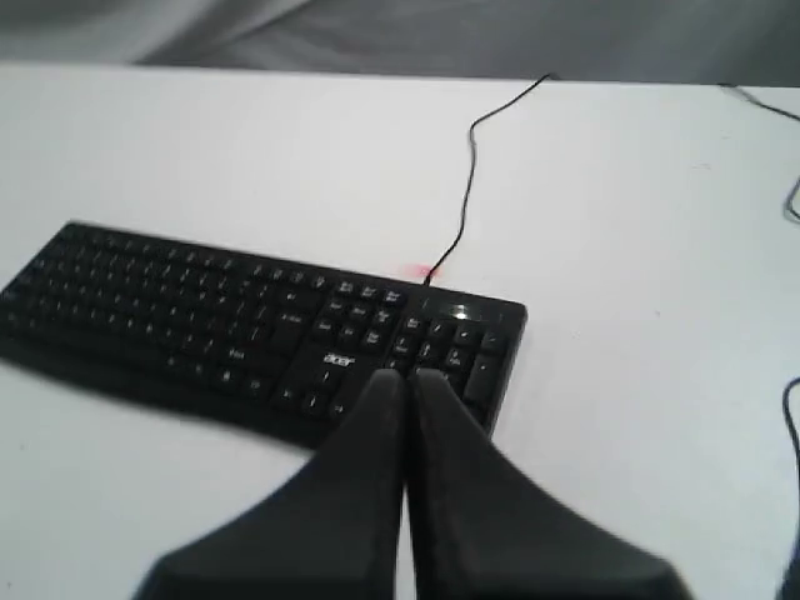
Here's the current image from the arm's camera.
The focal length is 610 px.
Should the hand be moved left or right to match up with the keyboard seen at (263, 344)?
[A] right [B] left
[B] left
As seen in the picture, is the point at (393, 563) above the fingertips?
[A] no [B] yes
[A] no
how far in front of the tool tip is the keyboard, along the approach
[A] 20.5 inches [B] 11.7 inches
[B] 11.7 inches
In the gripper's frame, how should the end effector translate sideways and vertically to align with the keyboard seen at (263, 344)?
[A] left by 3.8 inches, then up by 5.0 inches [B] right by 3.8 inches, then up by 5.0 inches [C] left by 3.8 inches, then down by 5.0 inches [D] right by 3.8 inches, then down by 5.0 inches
[C] left by 3.8 inches, then down by 5.0 inches
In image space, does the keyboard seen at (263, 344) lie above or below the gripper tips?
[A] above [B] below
[A] above
